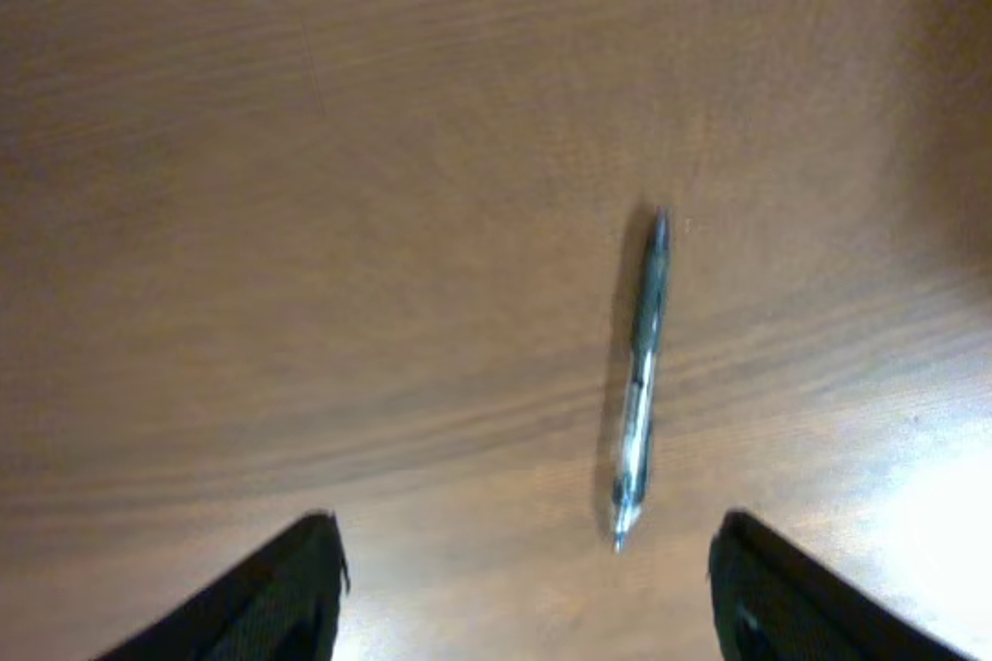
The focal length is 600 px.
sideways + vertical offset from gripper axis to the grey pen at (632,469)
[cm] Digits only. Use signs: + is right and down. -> (+4.1, +9.5)
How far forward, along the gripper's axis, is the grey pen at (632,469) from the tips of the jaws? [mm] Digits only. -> 135
